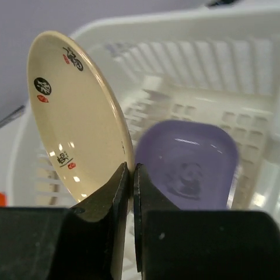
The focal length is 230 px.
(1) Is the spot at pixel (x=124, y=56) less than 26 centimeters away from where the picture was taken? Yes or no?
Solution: No
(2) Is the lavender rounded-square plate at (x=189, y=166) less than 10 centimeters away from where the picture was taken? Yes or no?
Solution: No
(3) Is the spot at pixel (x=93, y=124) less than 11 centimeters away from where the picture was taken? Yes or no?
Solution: No
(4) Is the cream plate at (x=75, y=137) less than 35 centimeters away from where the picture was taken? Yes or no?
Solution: Yes
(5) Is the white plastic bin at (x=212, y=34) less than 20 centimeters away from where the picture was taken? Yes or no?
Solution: No
